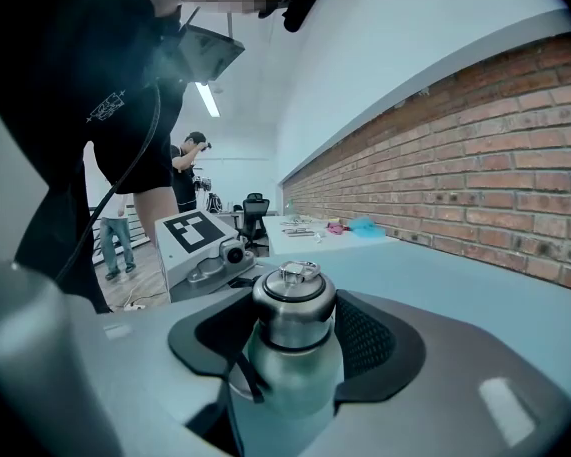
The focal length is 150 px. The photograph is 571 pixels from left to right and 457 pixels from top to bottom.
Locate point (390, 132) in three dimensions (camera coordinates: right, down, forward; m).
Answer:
(0.510, -0.472, 0.568)

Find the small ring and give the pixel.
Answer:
(298, 269)

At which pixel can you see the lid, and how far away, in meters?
[293, 305], 0.075 meters

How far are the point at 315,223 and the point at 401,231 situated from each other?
607mm

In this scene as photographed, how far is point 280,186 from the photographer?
372.3 centimetres

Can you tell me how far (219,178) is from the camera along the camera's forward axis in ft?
11.748

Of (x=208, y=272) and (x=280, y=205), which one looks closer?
(x=208, y=272)

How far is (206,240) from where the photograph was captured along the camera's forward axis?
15.6 centimetres

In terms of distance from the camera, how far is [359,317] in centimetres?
6.4

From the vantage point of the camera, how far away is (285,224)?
3.736 ft

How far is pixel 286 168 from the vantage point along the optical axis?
2471 mm

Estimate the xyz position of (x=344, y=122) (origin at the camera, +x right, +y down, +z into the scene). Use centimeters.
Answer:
(34.1, -62.7, 74.4)

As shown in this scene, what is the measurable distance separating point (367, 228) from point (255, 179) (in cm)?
348.3

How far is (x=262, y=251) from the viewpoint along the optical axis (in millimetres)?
2655

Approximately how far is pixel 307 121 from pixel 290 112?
100.1 cm

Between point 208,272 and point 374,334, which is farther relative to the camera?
point 208,272

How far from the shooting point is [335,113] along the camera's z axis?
0.822 meters

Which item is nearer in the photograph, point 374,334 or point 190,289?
point 374,334

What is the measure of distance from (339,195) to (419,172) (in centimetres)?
68.1
